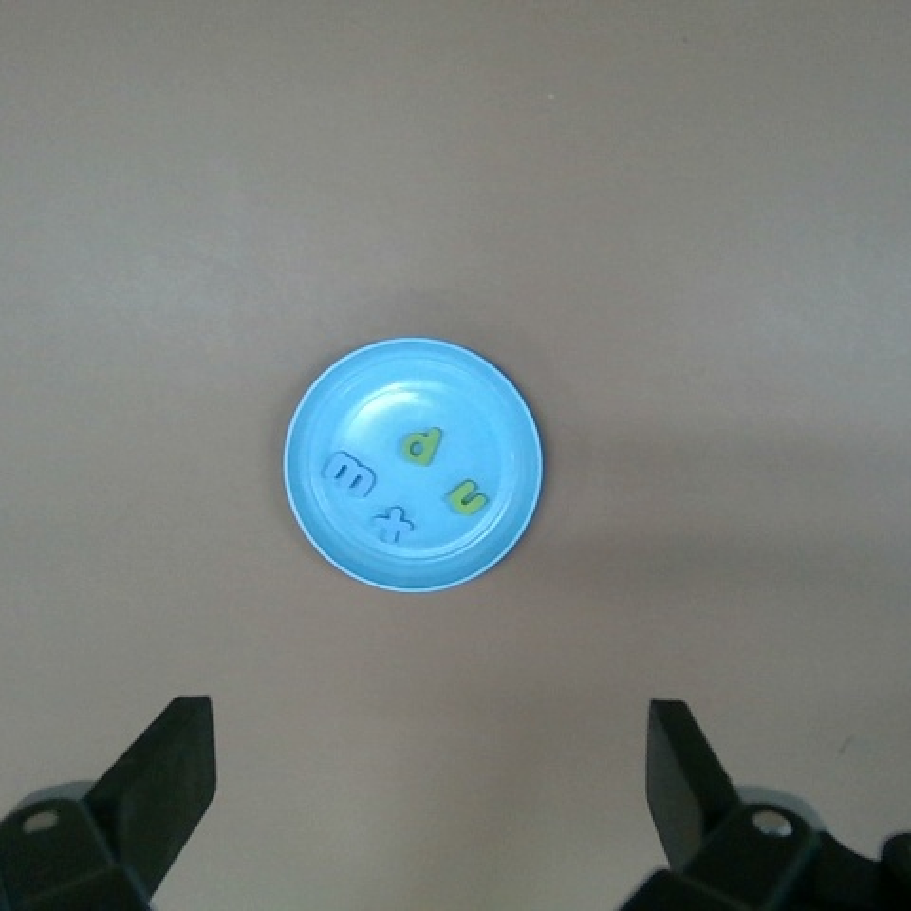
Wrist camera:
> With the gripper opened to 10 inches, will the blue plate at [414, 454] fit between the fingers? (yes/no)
Yes
